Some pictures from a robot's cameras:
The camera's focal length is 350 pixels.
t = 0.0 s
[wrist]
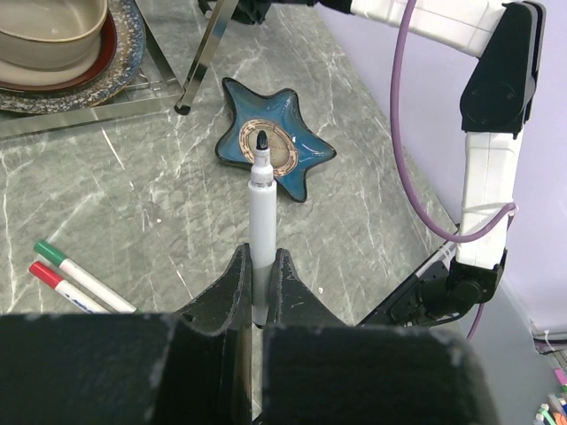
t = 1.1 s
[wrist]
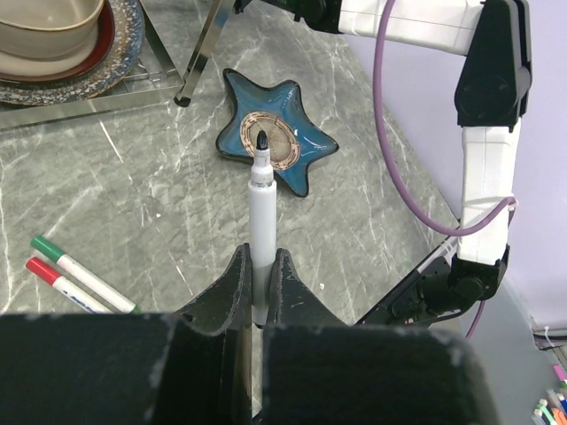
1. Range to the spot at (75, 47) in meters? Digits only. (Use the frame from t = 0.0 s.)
0.357
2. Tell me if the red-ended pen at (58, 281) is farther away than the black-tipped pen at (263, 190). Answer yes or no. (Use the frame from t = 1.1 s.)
yes
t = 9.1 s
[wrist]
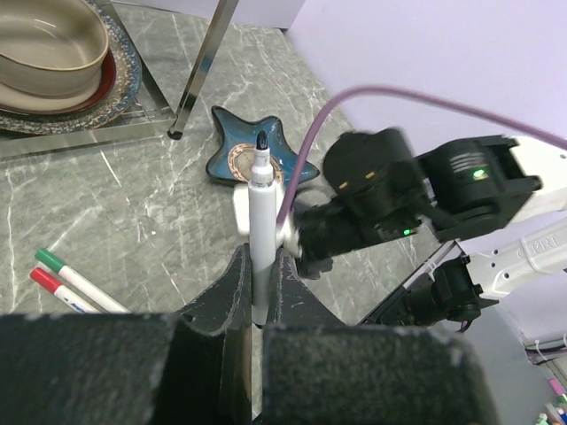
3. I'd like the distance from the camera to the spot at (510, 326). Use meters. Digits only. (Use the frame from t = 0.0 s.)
0.714
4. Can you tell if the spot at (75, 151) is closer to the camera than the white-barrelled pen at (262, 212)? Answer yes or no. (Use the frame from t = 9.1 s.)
no
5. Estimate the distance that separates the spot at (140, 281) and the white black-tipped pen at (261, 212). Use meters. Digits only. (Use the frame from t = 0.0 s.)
0.317
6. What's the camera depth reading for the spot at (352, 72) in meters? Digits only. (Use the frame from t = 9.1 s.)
0.882
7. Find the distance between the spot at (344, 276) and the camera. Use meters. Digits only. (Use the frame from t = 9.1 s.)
0.582
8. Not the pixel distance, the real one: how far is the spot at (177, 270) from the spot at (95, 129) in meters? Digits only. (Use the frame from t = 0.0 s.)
0.203
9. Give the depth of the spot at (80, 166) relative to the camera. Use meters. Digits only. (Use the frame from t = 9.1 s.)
0.439
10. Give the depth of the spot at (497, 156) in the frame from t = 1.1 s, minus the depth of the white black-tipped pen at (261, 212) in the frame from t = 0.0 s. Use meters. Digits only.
0.297
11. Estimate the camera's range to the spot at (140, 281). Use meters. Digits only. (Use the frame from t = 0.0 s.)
0.383
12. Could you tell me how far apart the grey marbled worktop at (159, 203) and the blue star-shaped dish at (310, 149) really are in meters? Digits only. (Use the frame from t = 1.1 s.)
0.259
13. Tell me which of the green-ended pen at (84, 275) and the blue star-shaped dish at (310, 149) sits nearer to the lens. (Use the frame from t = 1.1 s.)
green-ended pen
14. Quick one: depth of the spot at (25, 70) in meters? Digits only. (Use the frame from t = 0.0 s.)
0.361
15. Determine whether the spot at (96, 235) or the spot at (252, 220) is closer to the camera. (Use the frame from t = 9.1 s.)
spot at (252, 220)
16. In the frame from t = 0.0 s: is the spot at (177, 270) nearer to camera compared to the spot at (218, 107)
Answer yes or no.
yes
